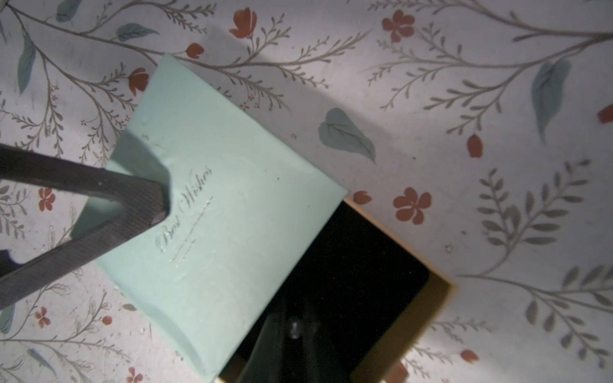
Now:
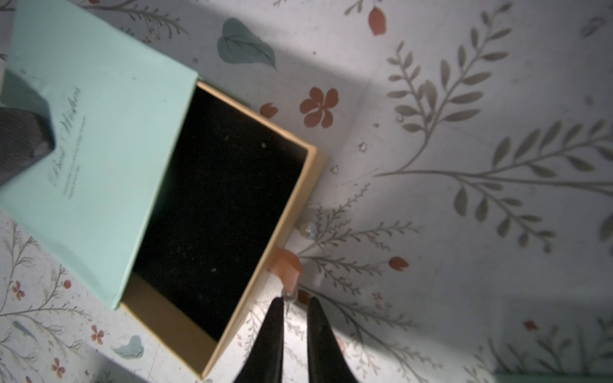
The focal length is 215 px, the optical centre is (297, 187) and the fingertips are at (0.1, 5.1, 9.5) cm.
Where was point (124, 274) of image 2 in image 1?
[227, 352]
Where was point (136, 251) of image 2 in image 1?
[245, 334]
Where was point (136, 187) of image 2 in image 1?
[259, 275]
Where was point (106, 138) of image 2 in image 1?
[234, 222]
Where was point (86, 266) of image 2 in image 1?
[185, 336]
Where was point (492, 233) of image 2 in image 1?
[556, 344]
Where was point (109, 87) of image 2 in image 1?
[247, 178]
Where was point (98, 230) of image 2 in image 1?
[208, 305]
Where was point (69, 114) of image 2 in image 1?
[193, 189]
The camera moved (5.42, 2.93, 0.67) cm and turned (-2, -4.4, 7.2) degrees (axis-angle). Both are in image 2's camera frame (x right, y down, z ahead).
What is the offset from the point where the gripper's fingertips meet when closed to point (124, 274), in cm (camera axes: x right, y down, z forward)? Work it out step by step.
In image 1: (227, 352)
Lens distortion: small
With the camera's turn undone = (227, 352) rotated by (2, 4.4, -7.2) degrees = (266, 344)
Shift in x = 266 − 124 = 142 px
Pixels from centre = 266 − 297 = -31 px
Depth = (focal length × move right − pixels from centre × move ahead) / shift = (215 × 5.42 − (-31) × 0.67) / 142 = (1165.3 − (-20.77)) / 142 = 1186.07 / 142 = 8.4 cm
Right of the camera ≈ -6.8 cm
Down from the camera ≈ 3.1 cm
Offset = (right, down, depth) − fingertips = (-6.8, 3.1, 8.4) − (0.1, 5.1, 9.5) = (-6.9, -2.0, -1.1) cm
Is that point where the fingertips would close? no
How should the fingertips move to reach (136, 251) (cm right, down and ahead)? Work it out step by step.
In image 1: (245, 334)
Lens distortion: small
With the camera's turn undone = (245, 334) rotated by (2, 4.4, -7.2) degrees = (281, 326)
Shift in x = 281 − 136 = 145 px
Pixels from centre = 281 − 297 = -16 px
Depth = (focal length × move right − pixels from centre × move ahead) / shift = (215 × 5.42 − (-16) × 0.67) / 145 = (1165.3 − (-10.72)) / 145 = 1176.02 / 145 = 8.1 cm
Right of the camera ≈ -6.1 cm
Down from the camera ≈ 2.2 cm
Offset = (right, down, depth) − fingertips = (-6.1, 2.2, 8.1) − (0.1, 5.1, 9.5) = (-6.2, -2.9, -1.4) cm
Is that point where the fingertips would close? no
